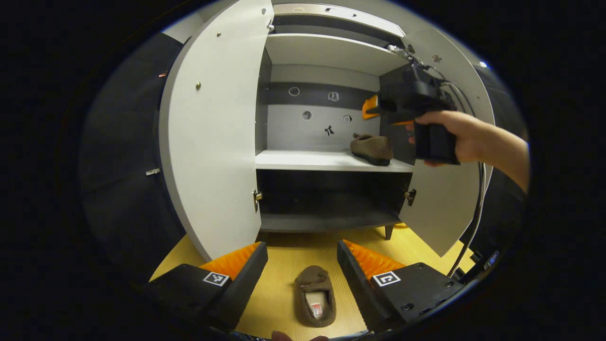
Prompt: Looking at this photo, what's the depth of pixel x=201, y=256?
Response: Somewhere near 34.2 centimetres.

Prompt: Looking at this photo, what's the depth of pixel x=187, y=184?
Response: Somewhere near 11.6 centimetres.

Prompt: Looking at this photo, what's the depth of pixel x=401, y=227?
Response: Somewhere near 51.0 centimetres.

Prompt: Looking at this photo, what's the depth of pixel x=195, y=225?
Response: Somewhere near 12.4 centimetres.

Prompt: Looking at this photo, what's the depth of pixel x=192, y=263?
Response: Somewhere near 29.8 centimetres.

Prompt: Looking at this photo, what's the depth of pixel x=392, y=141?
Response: Somewhere near 50.3 centimetres.

